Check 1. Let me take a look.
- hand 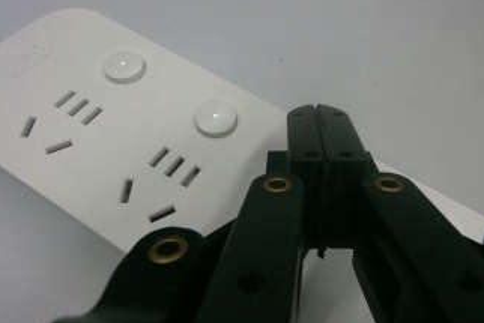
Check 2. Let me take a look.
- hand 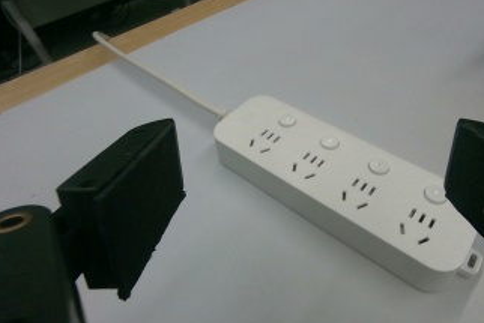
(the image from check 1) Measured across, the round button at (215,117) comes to 0.6 inches.
